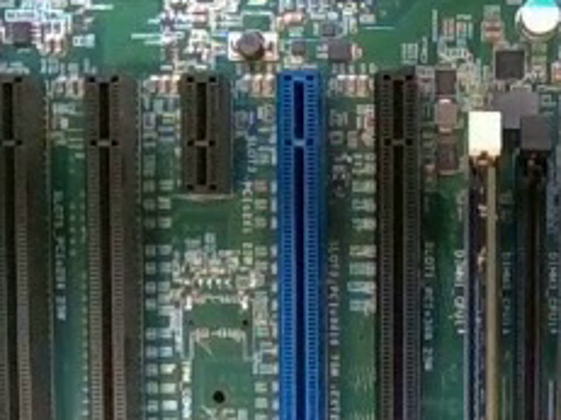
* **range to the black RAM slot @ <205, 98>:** 201 mm
